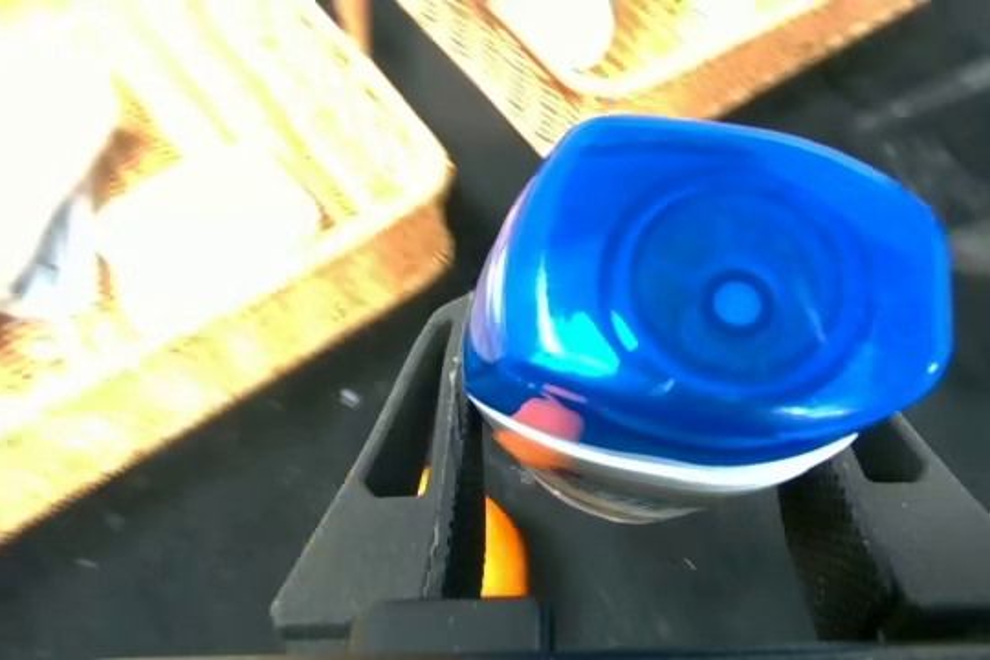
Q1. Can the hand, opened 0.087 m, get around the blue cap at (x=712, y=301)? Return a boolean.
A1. true

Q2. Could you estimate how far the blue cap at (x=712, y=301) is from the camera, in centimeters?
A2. 6

